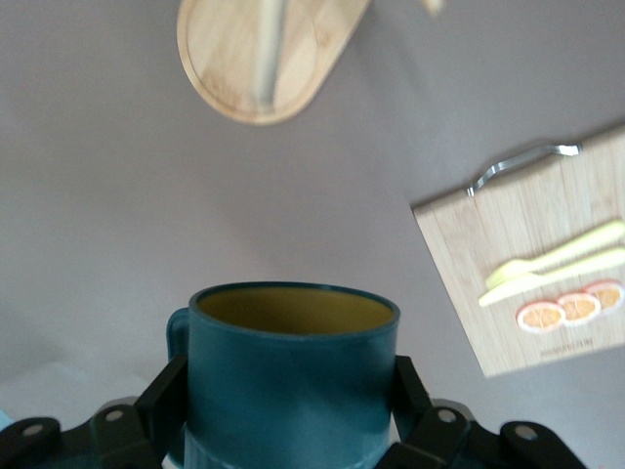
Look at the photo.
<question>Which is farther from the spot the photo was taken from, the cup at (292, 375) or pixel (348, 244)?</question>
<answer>pixel (348, 244)</answer>
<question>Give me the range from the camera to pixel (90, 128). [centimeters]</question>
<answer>40.2 centimeters</answer>
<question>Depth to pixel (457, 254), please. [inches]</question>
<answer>17.9 inches</answer>
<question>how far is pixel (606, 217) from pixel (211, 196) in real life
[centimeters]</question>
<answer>44.7 centimeters</answer>
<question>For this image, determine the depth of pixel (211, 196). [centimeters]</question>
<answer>44.3 centimeters</answer>
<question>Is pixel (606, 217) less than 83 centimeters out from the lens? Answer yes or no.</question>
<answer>yes</answer>
